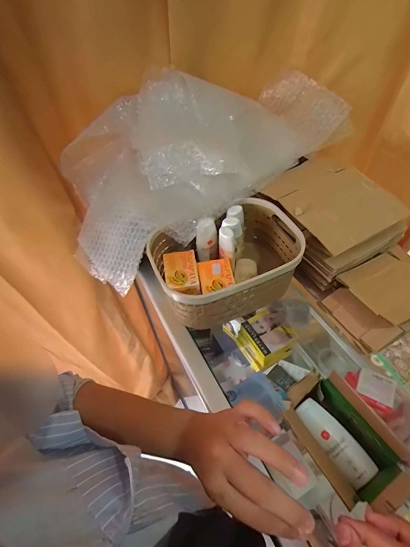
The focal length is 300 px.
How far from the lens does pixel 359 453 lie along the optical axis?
0.322 metres

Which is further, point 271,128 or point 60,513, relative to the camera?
point 271,128

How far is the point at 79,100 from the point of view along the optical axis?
19.29 inches

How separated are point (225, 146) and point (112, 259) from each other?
0.311 metres

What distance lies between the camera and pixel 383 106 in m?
0.615

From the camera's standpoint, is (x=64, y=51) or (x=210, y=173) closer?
(x=64, y=51)

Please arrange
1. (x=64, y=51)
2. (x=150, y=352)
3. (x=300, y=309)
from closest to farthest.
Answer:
(x=64, y=51)
(x=300, y=309)
(x=150, y=352)

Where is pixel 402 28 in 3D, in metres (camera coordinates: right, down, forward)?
(0.343, -0.426, 0.517)

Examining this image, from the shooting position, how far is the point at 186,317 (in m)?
0.431

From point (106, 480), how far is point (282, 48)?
690mm

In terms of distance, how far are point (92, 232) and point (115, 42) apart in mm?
294

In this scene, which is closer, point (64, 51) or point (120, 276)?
point (64, 51)

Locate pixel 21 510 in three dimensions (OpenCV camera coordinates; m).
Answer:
(-0.113, 0.146, 0.183)

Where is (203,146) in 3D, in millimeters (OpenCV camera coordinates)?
(-3, -244, 569)

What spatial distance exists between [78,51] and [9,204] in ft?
0.993

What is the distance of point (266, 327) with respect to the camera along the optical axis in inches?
23.82

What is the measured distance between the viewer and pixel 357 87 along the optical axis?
59.0 centimetres

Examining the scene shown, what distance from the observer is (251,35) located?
52.3 centimetres

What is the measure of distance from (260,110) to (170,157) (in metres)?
0.212

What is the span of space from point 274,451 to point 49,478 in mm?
164

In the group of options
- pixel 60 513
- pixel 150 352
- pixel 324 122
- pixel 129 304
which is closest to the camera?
pixel 60 513

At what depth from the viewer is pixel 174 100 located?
20.92 inches

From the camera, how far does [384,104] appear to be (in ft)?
2.011
